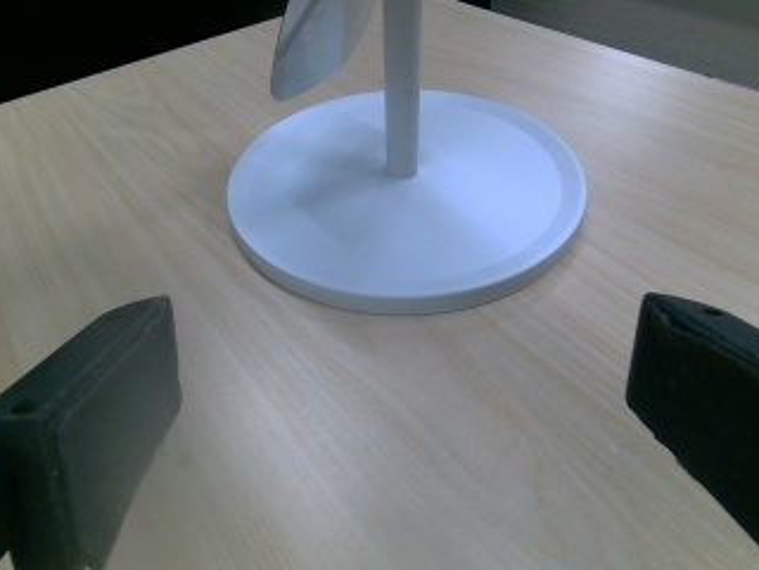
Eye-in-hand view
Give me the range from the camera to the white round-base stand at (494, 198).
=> 11.2 inches
